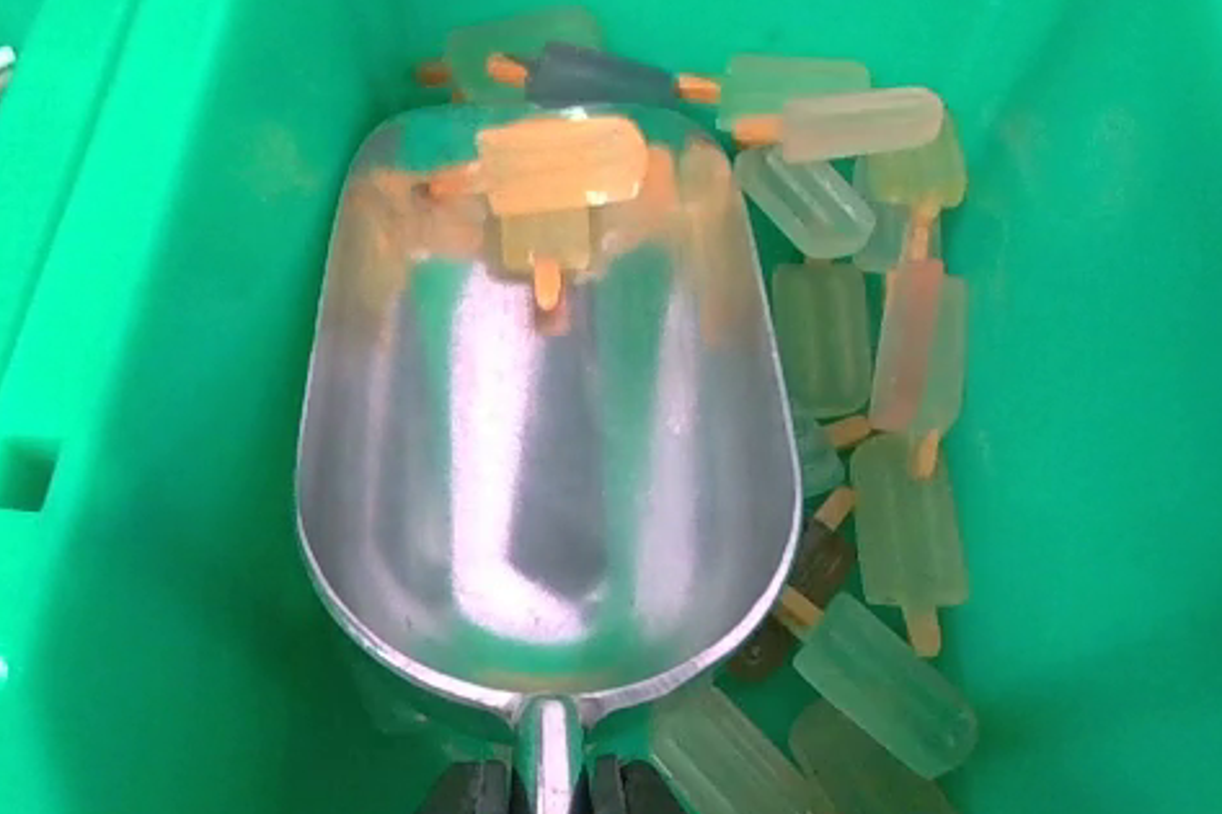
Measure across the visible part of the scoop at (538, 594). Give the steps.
Actual size ≈ 4.8 cm
Endpoints: (309, 564), (755, 624)
Size in the image = √((755 − 309)² + (624 − 564)²) = 450 px
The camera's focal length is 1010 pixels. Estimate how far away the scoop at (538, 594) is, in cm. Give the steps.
Distance from the camera = focal length × actual size / size in the image = 1010 × 4.8 / 450 = 10.8 cm
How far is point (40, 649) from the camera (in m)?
0.08
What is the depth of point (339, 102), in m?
0.14
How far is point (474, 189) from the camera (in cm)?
13.7
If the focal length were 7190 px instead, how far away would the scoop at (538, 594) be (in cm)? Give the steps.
Distance from the camera = focal length × actual size / size in the image = 7190 × 4.8 / 450 = 76.7 cm
